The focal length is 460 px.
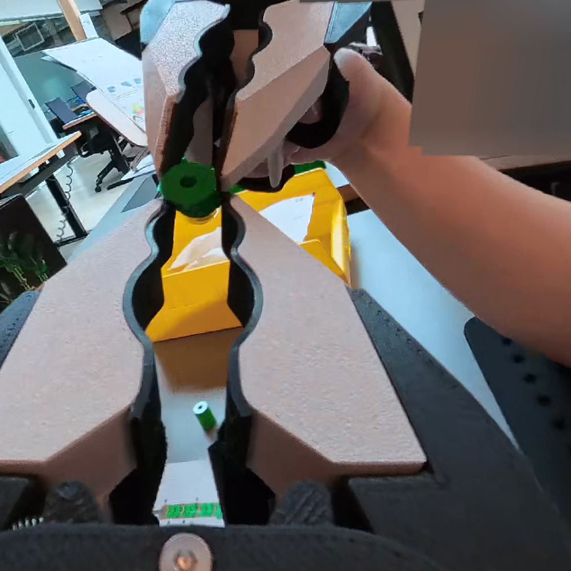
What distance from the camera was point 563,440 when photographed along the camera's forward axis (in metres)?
0.351

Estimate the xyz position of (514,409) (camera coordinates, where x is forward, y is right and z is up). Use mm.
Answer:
(383, 159, -85)

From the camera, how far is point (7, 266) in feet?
1.444

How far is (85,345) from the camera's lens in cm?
7.8

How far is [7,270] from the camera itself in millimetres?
440

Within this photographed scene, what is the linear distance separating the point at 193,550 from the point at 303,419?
25 millimetres

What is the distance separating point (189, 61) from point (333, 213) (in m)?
0.539

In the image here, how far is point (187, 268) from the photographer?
2.039 feet

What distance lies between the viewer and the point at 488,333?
442 millimetres

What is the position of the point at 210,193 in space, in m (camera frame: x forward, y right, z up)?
(0.122, -0.021, 0.026)

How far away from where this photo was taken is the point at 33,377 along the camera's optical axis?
72 millimetres

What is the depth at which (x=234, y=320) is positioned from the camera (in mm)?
584

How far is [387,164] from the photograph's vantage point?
11.52 inches

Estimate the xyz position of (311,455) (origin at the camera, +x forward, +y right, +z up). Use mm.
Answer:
(69, 3, -23)
